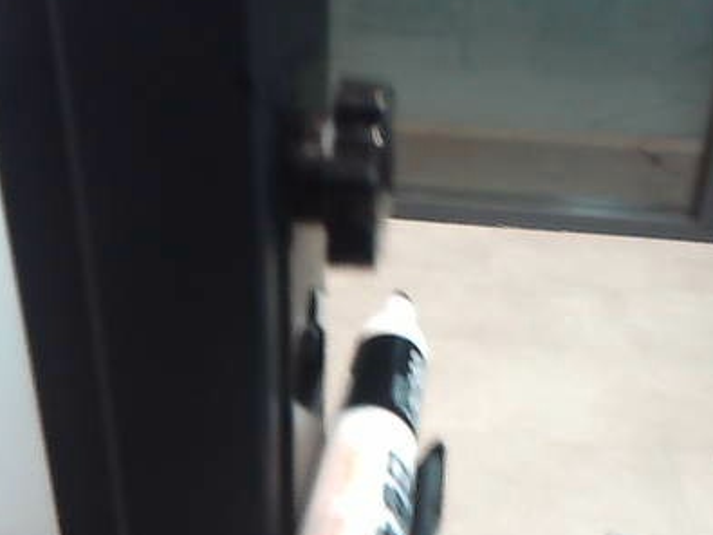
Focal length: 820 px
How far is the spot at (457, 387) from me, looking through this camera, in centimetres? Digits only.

158

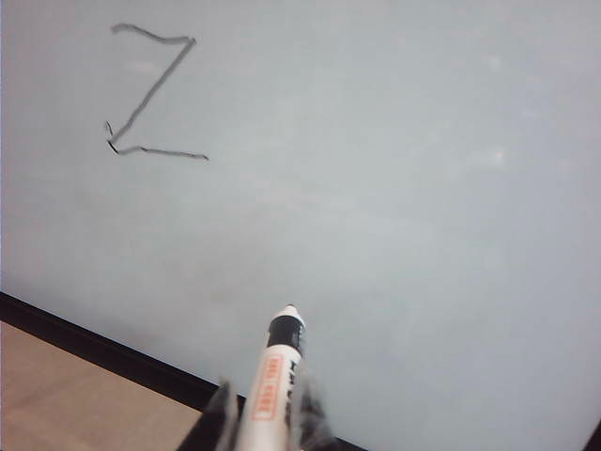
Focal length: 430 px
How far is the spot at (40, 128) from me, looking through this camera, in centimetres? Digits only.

46

